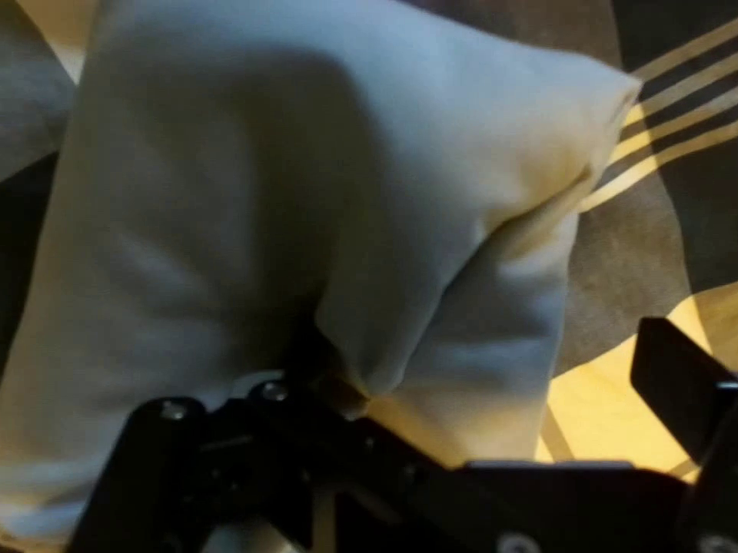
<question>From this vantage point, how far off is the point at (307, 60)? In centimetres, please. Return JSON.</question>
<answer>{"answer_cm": 11.4}</answer>
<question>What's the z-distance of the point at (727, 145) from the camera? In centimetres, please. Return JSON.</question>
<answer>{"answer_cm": 20.5}</answer>
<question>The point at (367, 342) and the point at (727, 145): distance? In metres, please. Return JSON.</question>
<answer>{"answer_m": 0.160}</answer>
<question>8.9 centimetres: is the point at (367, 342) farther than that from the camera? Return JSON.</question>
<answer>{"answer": true}</answer>
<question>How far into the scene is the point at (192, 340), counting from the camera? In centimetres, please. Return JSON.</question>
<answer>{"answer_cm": 14.1}</answer>
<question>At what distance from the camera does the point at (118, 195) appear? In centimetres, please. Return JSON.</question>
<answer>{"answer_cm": 12.6}</answer>
